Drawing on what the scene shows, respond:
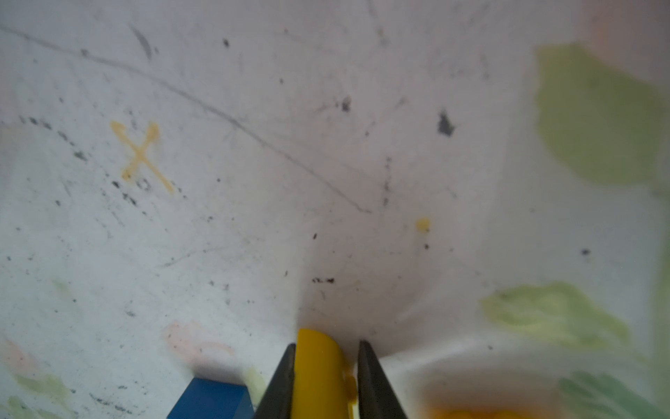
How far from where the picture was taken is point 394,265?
77 mm

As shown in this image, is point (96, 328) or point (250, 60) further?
point (96, 328)

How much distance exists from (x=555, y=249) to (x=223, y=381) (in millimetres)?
150

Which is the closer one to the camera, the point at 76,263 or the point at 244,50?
the point at 244,50

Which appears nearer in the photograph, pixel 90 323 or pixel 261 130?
pixel 261 130

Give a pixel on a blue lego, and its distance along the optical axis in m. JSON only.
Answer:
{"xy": [210, 398], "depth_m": 0.116}

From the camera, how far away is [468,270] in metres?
0.073

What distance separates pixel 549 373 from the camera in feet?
0.267

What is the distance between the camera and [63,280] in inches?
4.58

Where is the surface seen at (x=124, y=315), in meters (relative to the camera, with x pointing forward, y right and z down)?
(0.117, -0.103, 0.045)

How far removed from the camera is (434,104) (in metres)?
0.058

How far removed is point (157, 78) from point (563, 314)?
140mm

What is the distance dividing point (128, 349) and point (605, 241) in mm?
205

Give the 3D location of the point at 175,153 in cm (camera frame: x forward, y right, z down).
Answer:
(7.8, -5.1, -2.0)

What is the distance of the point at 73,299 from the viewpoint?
4.74 inches

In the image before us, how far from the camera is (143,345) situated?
4.89 inches

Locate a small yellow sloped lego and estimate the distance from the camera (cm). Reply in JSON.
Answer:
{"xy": [318, 370], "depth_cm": 8.1}

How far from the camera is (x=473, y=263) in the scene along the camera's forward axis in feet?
0.236

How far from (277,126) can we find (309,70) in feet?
0.053
